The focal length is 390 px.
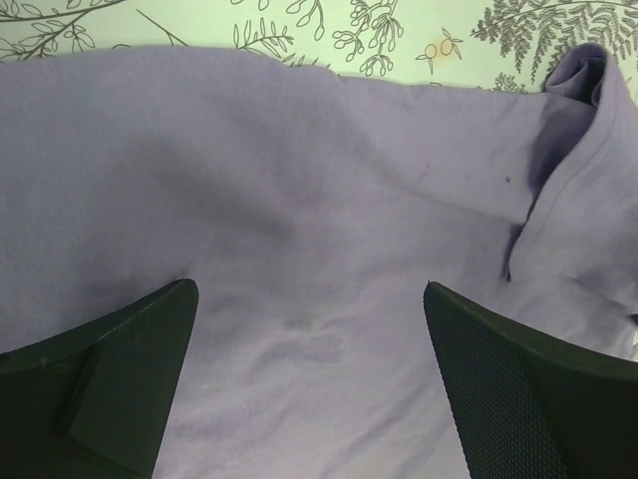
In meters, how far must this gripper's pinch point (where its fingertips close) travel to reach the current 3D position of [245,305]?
0.046

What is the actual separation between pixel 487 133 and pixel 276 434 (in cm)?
20.4

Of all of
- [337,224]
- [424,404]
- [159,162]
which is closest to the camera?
[159,162]

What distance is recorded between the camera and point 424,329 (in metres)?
0.246

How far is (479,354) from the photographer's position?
3.91 inches

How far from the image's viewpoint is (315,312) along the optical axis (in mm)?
203

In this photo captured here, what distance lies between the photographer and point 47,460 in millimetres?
70

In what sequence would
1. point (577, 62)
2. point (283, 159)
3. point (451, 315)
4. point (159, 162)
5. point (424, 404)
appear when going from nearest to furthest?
point (451, 315), point (159, 162), point (283, 159), point (577, 62), point (424, 404)

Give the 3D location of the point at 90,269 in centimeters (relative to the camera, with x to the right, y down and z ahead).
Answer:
(-8.4, 1.0, 14.7)

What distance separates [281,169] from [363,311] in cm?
9.6

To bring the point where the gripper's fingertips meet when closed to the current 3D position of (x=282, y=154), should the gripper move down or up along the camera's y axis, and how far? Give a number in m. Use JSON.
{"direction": "up", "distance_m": 0.055}

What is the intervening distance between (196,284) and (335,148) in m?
0.084

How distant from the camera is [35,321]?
14.6 centimetres

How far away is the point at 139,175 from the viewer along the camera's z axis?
0.142m

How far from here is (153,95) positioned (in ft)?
0.437

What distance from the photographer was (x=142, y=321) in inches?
4.09

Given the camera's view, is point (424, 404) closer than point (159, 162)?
No

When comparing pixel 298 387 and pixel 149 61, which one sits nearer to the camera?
pixel 149 61

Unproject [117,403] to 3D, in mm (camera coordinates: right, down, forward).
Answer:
(-46, 38, 91)

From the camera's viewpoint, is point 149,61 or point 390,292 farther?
point 390,292

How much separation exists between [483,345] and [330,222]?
0.101 metres

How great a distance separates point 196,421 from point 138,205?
0.117 meters

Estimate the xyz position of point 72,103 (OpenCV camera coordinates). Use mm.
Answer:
(-77, -45, 124)

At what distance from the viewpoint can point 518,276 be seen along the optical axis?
0.269 meters

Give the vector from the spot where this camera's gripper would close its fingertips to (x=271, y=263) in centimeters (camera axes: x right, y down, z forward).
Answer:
(-1.7, -0.8, 3.1)

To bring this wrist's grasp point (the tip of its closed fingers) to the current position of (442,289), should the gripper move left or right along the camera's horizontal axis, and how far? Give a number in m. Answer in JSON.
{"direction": "right", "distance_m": 0.045}

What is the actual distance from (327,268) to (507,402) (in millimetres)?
117
